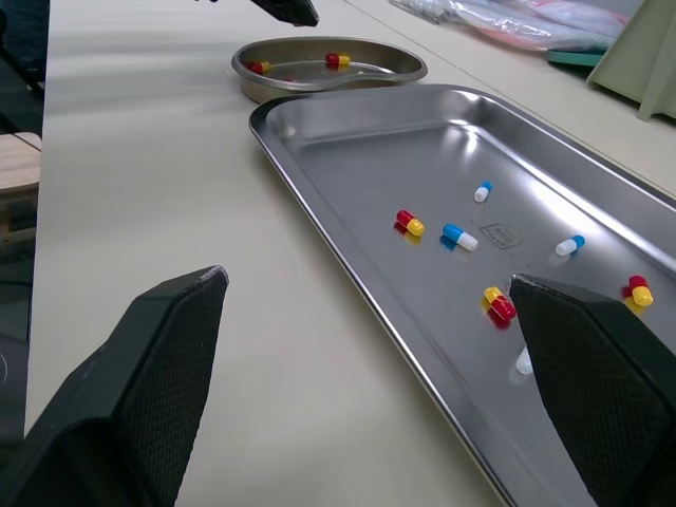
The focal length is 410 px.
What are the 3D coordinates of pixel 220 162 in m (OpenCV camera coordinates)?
(-0.076, -0.059, 0.262)

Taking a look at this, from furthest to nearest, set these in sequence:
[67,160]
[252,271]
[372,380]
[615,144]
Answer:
[615,144] > [67,160] > [252,271] > [372,380]

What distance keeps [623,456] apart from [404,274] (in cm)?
14.4

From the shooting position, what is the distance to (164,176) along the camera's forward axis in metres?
0.24

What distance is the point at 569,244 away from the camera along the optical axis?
0.23 metres

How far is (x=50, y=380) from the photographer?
14.4 centimetres

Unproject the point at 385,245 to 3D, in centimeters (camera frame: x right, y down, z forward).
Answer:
(2.5, -0.5, 21.9)

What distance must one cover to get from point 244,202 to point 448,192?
0.13 metres

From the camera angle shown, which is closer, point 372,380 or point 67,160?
point 372,380

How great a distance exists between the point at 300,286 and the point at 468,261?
9.2 cm

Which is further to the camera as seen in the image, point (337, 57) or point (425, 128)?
point (337, 57)

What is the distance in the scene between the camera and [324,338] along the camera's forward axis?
0.560ft

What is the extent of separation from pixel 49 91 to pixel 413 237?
0.990ft

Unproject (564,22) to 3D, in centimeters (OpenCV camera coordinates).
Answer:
(30.6, -31.5, 54.8)

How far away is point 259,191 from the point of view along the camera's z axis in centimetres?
24.2

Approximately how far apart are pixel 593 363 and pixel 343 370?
10.3 cm

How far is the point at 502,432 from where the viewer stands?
146 millimetres

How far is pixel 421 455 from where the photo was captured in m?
0.14

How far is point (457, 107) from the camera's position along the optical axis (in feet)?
1.11

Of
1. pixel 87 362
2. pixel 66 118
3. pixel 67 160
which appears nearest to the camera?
pixel 87 362

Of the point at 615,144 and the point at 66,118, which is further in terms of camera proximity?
the point at 615,144

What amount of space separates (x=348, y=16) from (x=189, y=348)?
629mm

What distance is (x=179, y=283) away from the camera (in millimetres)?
85
